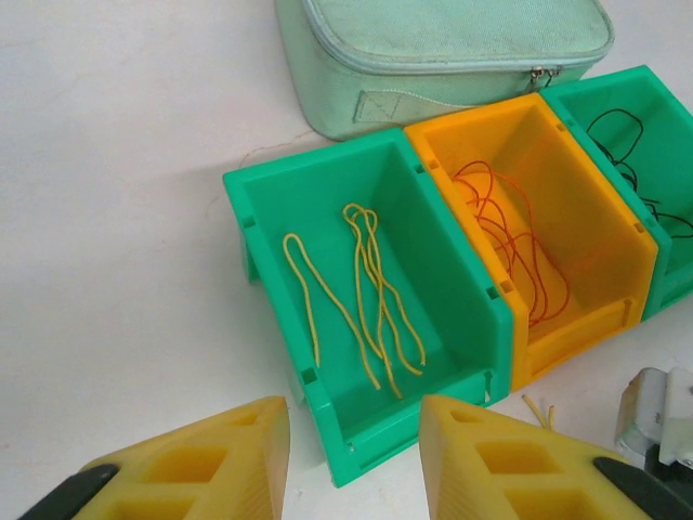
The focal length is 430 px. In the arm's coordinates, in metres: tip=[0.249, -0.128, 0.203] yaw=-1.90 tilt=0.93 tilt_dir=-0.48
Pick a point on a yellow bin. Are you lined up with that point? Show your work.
Yellow bin: at (552, 216)
Spot straight below the gripper: (296, 453)
Error right in the picture ≈ 0.186 m
Error up in the picture ≈ 0.166 m
Picture right, in the arm's axes = (cos(yaw), sin(yaw)) = (cos(-1.90), sin(-1.90)) = (-0.323, -0.946)
Picture up, in the arm's axes = (-sin(yaw), cos(yaw)) = (0.946, -0.323)
Move = error right × picture right + error up × picture up = 0.186 × (-0.323, -0.946) + 0.166 × (0.946, -0.323) = (0.097, -0.230) m
Goal = tip + move = (0.249, -0.128) + (0.097, -0.230) = (0.346, -0.358) m
Length of the move = √(0.097² + (-0.230)²) = 0.250 m
Lined up (within 0.02 m)? 0.250 ≥ 0.02, so no
